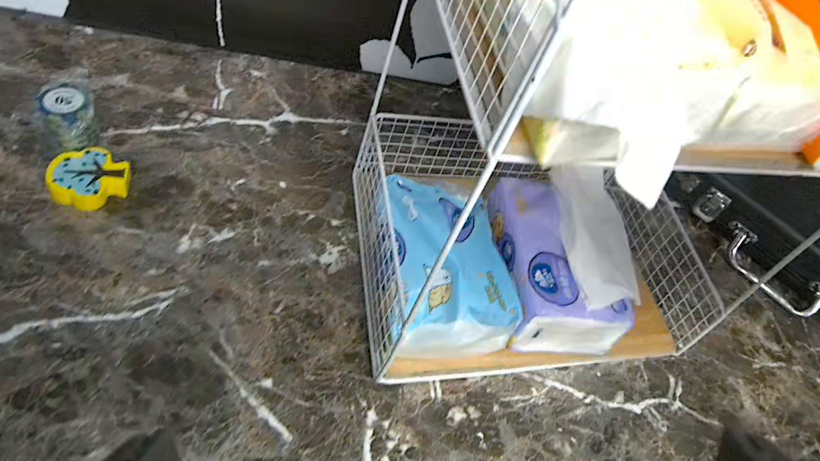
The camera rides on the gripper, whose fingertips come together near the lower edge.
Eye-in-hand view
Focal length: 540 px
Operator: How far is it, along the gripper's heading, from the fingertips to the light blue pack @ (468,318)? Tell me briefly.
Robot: Roughly 23.7cm ahead of the tips.
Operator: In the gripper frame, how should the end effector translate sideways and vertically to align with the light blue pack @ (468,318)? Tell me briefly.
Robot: The gripper should go 0.8cm to the right and 18.7cm down.
